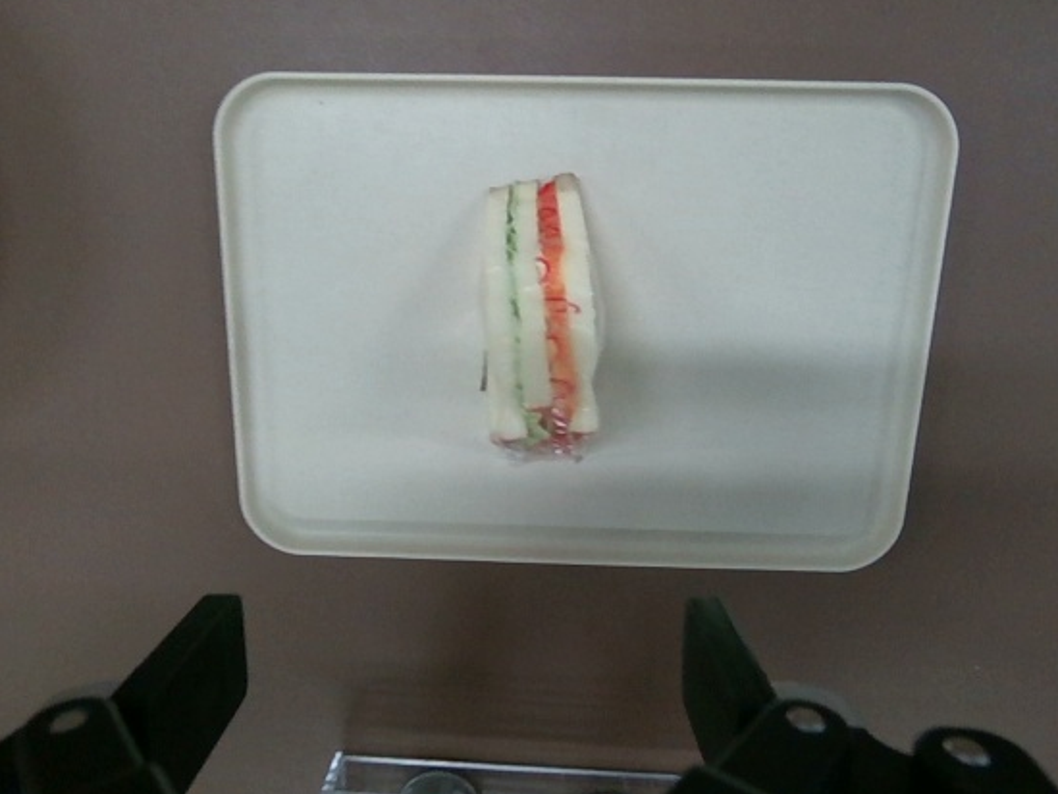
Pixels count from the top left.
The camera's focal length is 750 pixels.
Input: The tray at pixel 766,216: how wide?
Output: 26.7 centimetres
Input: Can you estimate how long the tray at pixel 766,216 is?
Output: 38.2 centimetres
